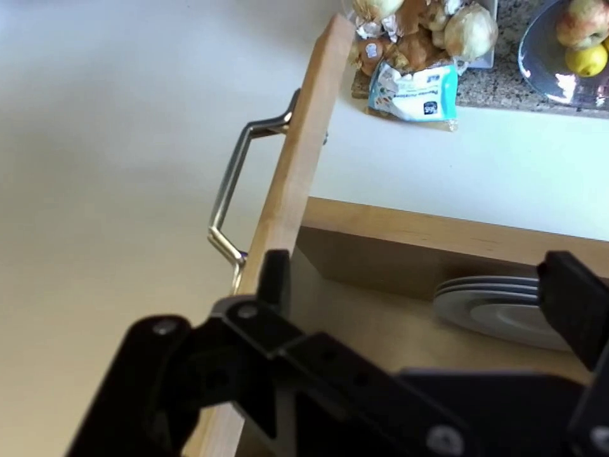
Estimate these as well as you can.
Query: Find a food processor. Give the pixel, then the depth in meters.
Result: Food processor not found.
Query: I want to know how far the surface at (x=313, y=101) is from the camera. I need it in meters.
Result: 0.236
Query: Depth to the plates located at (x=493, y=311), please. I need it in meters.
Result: 0.581
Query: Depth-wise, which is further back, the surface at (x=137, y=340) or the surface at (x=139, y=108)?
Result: surface at (x=139, y=108)
